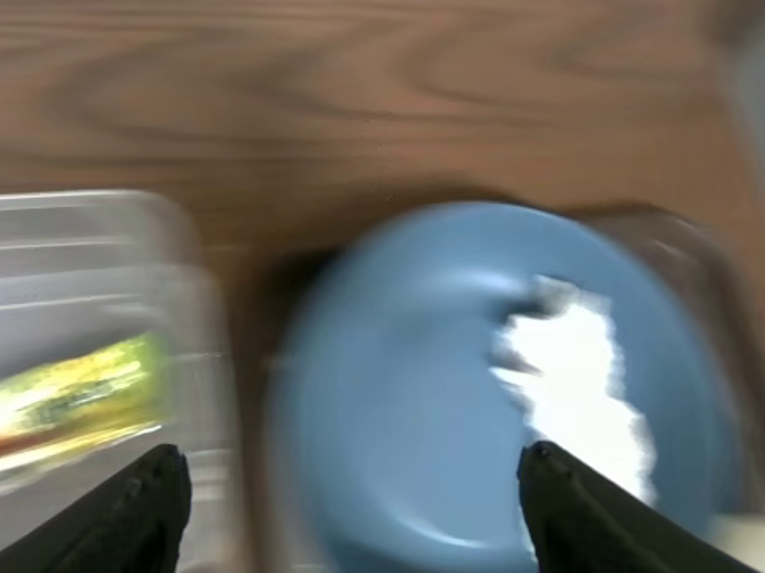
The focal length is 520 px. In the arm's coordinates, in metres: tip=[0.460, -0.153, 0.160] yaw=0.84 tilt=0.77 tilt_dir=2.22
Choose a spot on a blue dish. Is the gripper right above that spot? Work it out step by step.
Blue dish: at (400, 432)
Where the gripper would land: (290, 456)
Error right in the image ≈ 0.057 m
Error up in the image ≈ 0.011 m
Image right, in the arm's axes = (cos(yaw), sin(yaw)) = (cos(0.84), sin(0.84)) = (0.667, 0.745)
Image up, in the arm's axes = (-sin(yaw), cos(yaw)) = (-0.745, 0.667)
Move = error right × image right + error up × image up = 0.057 × (0.667, 0.745) + 0.011 × (-0.745, 0.667) = (0.030, 0.050) m
Target = tip + move = (0.460, -0.153) + (0.030, 0.050) = (0.490, -0.103) m
Distance to move = √(0.030² + 0.050²) = 0.058 m
Lined up (within 0.02 m)? 0.058 ≥ 0.02, so no
